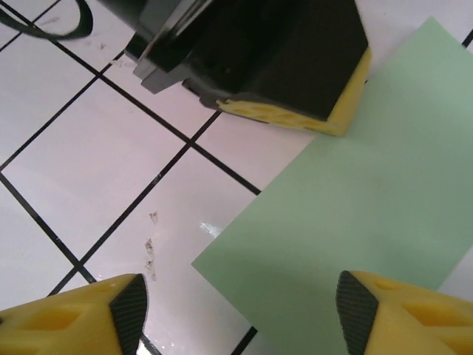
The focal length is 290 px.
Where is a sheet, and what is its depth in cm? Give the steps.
Pixel: (355, 208)
Endpoints: (311, 142), (449, 273)
Span in the image = √((449 - 311)² + (273 - 142)²) = 190 px
Real span ≈ 9.8 cm
Distance from the camera = focal length · real span / span in the image = 290 · 9.8 / 190 = 15.0 cm
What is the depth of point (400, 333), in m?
0.062
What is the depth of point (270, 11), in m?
0.097
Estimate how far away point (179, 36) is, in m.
0.087
